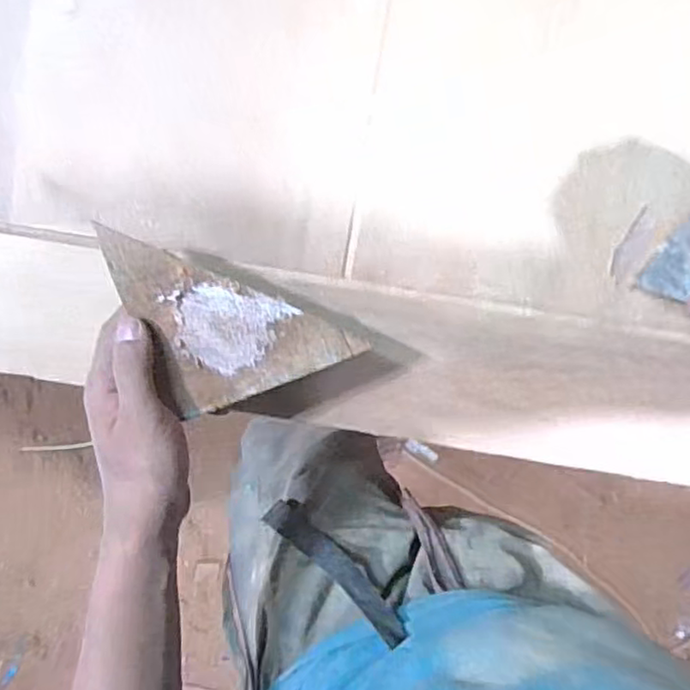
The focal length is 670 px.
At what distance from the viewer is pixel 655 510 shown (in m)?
1.582

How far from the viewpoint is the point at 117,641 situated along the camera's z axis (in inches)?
14.47

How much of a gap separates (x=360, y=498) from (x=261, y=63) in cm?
38.1

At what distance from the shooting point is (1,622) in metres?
1.379

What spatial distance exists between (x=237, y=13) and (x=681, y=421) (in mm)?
435

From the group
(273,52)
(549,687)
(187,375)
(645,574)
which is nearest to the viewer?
(549,687)

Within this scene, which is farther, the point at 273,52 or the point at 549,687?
the point at 273,52

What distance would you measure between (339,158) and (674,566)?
148.4 cm

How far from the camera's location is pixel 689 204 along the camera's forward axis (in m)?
0.496

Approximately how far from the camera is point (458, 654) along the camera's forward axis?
0.389 metres

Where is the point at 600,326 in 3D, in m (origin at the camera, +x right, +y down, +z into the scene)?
(0.179, -0.014, 0.503)

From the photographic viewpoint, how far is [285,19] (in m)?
0.460

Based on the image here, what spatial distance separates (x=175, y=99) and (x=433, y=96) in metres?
0.181

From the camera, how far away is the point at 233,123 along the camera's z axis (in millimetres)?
467

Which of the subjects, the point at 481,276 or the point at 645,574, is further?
the point at 645,574

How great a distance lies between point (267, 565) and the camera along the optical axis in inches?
22.70

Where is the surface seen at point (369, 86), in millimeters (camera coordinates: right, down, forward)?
(15, -181, 469)

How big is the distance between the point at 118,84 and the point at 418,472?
1078 mm

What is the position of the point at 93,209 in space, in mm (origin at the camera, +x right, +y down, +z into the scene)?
(-184, -99, 465)

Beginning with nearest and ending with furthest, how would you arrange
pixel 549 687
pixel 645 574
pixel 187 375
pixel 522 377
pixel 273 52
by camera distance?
pixel 549 687, pixel 187 375, pixel 273 52, pixel 522 377, pixel 645 574

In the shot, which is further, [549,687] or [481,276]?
[481,276]

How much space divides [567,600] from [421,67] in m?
0.435

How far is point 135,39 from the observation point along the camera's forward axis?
454 mm
